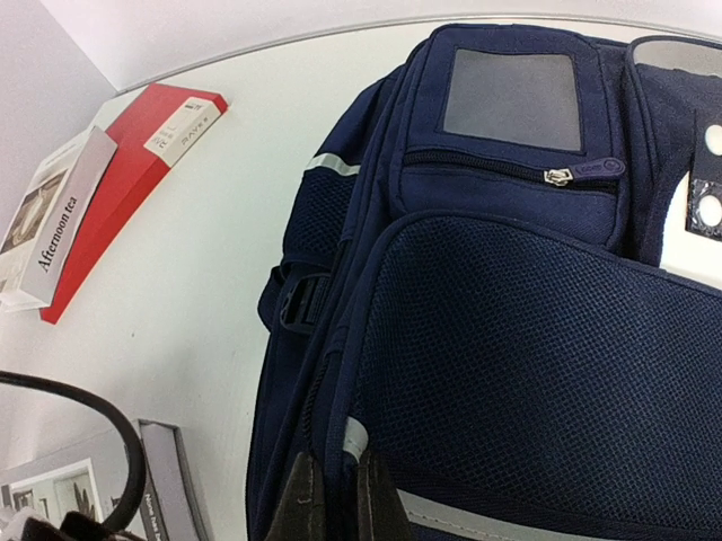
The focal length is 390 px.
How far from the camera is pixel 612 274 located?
0.412 feet

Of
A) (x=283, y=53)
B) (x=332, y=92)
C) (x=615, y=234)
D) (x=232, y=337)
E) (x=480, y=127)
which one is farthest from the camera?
(x=283, y=53)

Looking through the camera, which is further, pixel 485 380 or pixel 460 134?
pixel 460 134

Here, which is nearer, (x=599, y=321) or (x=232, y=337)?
(x=599, y=321)

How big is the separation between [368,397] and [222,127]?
347 mm

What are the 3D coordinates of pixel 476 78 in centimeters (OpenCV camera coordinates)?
(7.4, -11.5, 20.5)

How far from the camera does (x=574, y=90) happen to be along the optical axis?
0.18 m

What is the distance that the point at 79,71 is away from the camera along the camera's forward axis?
504 millimetres

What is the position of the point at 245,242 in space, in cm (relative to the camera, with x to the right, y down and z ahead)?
(-8.3, -2.2, 29.3)

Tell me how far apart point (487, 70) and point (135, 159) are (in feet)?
1.20

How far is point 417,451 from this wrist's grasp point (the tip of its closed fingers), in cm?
2.9

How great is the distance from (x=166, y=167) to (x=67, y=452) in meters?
0.29

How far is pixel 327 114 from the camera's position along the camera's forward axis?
333mm

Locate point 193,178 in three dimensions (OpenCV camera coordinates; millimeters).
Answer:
(-156, -90, 351)

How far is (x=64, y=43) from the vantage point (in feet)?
1.50

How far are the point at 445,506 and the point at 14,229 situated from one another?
1.790 feet

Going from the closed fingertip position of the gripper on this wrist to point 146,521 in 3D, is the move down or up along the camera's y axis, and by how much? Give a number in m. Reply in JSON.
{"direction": "down", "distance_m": 0.098}

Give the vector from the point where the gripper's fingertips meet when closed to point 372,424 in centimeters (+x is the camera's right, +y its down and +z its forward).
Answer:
(0.4, -0.1, 2.6)

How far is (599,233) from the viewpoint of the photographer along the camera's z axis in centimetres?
15.0

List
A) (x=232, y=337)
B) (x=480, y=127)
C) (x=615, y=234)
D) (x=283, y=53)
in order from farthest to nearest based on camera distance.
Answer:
(x=283, y=53), (x=232, y=337), (x=480, y=127), (x=615, y=234)

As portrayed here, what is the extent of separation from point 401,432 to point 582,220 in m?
0.12

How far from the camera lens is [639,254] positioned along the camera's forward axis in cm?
14.1

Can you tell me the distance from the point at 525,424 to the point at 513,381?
0.01m

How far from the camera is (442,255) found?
0.15m

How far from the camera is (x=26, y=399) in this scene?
0.30 metres

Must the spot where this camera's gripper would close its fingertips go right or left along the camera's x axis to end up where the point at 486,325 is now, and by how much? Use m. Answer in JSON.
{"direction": "right", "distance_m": 0.045}

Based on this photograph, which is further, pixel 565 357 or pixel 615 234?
pixel 615 234
